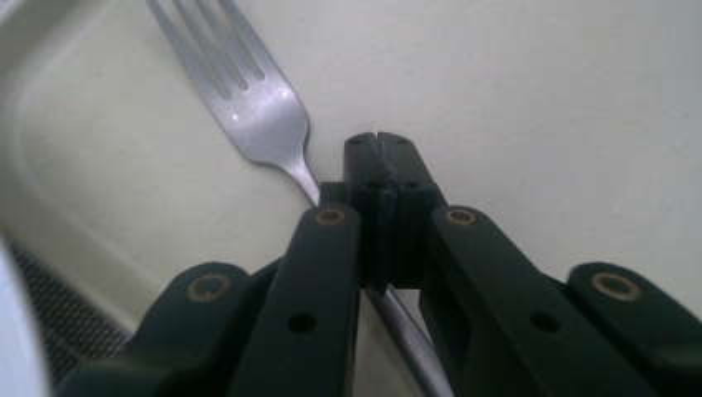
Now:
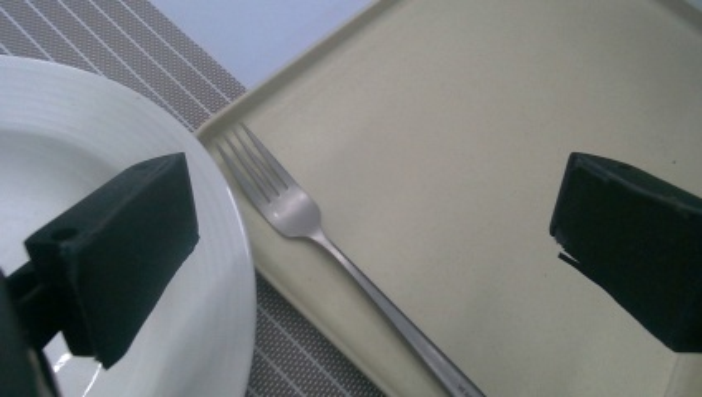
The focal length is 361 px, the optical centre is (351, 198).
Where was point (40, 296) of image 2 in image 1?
on the gripper
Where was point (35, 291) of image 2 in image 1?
on the gripper
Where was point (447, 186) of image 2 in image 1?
[450, 121]
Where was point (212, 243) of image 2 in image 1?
out of view
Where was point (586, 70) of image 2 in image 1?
out of view
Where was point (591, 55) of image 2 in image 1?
out of view
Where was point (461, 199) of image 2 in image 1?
[473, 144]
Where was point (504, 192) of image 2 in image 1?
[552, 124]
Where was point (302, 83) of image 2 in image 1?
out of view
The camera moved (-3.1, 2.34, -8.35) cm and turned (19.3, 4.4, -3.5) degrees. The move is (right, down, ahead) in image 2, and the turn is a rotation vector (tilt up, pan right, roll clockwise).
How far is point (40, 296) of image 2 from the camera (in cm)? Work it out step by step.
In image 1: it moves with the camera, so can't triangulate
Estimated depth: about 5.4 cm
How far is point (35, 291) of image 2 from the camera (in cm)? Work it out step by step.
In image 1: it moves with the camera, so can't triangulate
Estimated depth: about 5.3 cm
